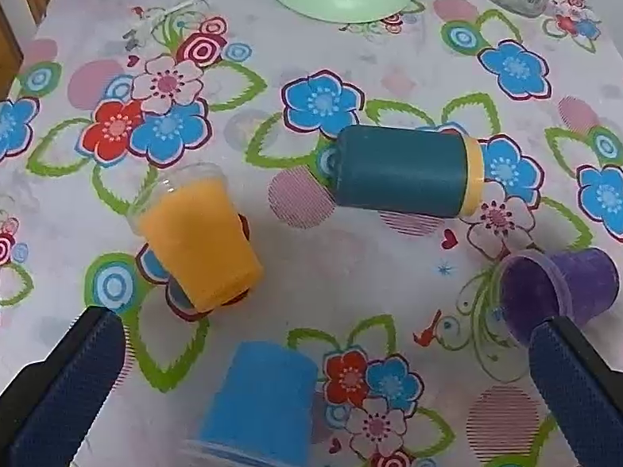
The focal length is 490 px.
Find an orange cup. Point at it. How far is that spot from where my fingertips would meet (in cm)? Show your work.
Where the fingertips would meet: at (322, 297), depth ~ 13.1 cm
Orange cup: at (189, 221), depth ~ 30.3 cm
Forward = object depth - fingertip depth = 30.3 - 13.1 = 17.2 cm
Right of the fingertips ~ -8.5 cm
Down from the fingertips ~ -0.2 cm
Total distance = sqrt(forward**2 + right**2 + down**2) = sqrt(17.2**2 + (-8.5)**2 + (-0.2)**2) = 19.2 cm
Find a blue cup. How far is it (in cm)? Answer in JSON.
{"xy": [255, 425], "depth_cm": 23.8}
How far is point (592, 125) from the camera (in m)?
0.464
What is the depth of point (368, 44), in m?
0.498
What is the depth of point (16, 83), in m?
0.437
